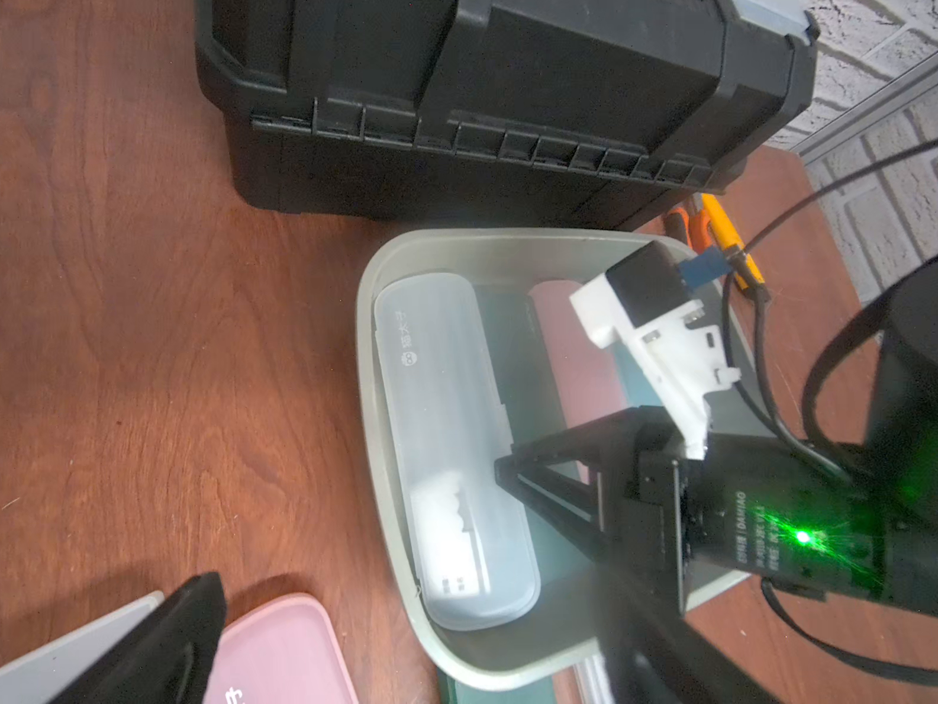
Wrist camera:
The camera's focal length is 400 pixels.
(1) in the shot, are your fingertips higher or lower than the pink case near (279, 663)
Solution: higher
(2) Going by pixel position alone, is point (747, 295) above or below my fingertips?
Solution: above
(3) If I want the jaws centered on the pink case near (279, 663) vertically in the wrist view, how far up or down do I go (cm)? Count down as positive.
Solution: +14.7
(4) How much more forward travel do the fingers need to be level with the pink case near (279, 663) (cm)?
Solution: 6.1
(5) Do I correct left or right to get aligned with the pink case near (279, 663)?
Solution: left
